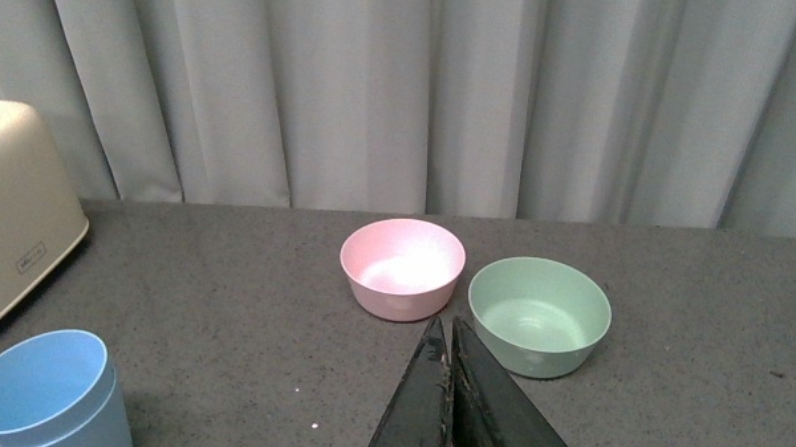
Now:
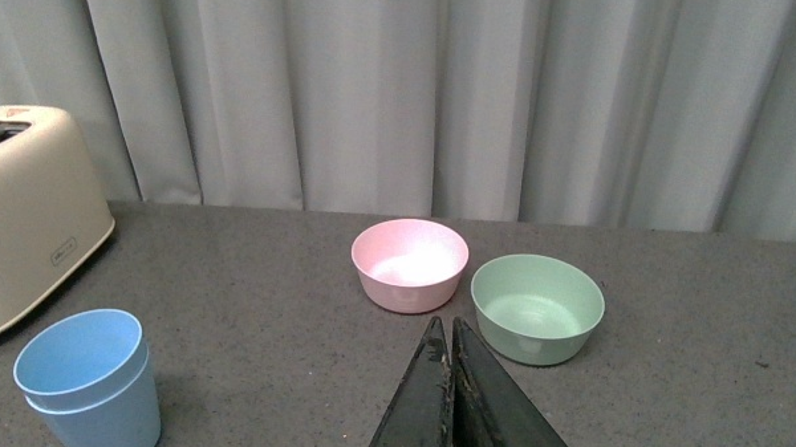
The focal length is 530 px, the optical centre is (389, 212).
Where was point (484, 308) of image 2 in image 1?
[482, 316]
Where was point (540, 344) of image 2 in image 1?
[543, 356]
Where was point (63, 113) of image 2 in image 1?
[27, 108]
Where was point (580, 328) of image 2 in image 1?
[585, 338]
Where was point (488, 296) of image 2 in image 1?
[487, 302]
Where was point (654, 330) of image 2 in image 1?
[662, 337]
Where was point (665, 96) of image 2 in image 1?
[671, 85]
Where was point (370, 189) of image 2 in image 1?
[361, 185]
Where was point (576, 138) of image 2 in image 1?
[577, 131]
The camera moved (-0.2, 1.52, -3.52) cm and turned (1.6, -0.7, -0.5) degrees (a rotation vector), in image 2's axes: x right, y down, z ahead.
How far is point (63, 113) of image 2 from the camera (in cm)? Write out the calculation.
Same point in image 1: (27, 108)
Lens distortion: small
Without the rotation = (27, 108) rotated by (-1.6, 0.7, 0.5) degrees = (39, 121)
Disparity in x = 39 - 63 = -24 px
Pixels from centre = 39 - 389 = -350 px
Depth = (focal length * move right - pixels from centre * move ahead) / disparity = (530 * (-0.2) - (-350) * (-3.52)) / (-24) = (-106 - 1232) / (-24) = -1338 / (-24) = 55.8 cm
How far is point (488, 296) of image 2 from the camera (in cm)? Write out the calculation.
Same point in image 1: (487, 302)
Lens distortion: small
Without the rotation = (487, 302) rotated by (-1.6, 0.7, 0.5) degrees = (493, 318)
Disparity in y = 318 - 296 = 22 px
Pixels from centre = 318 - 212 = 106 px
Depth = (focal length * move down - pixels from centre * move ahead) / disparity = (530 * 1.52 - 106 * (-3.52)) / 22 = (805.6 - (-373.12)) / 22 = 1178.72 / 22 = 53.6 cm
